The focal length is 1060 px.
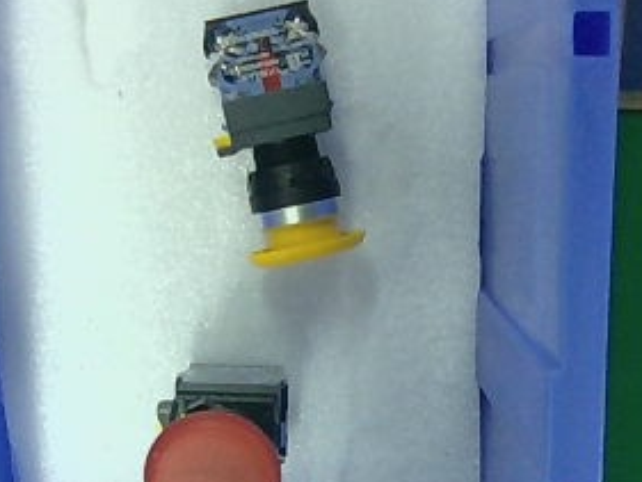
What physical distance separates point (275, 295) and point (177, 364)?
42 millimetres

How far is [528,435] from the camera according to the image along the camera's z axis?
0.938 feet

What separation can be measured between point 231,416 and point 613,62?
0.137 metres

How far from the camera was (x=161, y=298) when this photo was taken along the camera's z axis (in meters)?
0.364

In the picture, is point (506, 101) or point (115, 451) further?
point (115, 451)

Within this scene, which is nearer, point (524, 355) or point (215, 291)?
point (524, 355)

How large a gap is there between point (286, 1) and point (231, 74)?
0.044 m

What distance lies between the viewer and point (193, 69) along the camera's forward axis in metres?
0.358

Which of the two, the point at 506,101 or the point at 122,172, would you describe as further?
the point at 122,172

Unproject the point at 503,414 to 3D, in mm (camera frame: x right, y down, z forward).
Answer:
(56, 53, 322)

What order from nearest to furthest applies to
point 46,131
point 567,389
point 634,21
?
point 567,389 → point 46,131 → point 634,21

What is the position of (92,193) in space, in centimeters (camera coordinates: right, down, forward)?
(-7.7, -1.6, 36.1)

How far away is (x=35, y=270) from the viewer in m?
0.363

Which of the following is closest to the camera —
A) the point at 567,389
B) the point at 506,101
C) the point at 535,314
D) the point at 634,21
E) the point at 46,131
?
the point at 567,389

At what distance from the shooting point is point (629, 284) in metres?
0.326

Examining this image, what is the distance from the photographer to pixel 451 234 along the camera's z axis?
0.363m

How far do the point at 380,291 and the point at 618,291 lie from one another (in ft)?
0.265

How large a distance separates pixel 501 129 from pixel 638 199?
0.153ft

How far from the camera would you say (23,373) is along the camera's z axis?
36.6cm

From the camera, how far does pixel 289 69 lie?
32.7 cm

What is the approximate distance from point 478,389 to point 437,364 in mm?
17

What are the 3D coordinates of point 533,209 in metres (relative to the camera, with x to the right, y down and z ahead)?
(0.057, -0.008, 0.286)

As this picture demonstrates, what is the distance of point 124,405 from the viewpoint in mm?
367
